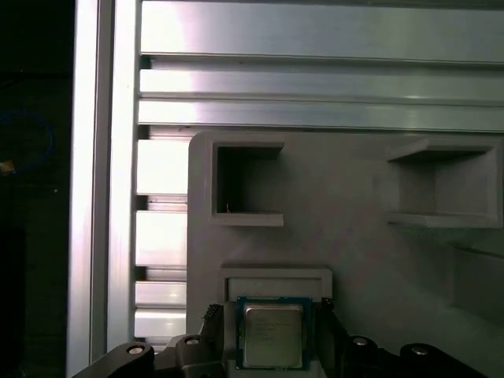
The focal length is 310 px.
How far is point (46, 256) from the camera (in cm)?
102.3
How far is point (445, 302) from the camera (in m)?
0.169
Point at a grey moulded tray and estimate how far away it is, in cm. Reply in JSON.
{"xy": [446, 187], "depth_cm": 15.7}
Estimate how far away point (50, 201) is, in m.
1.027
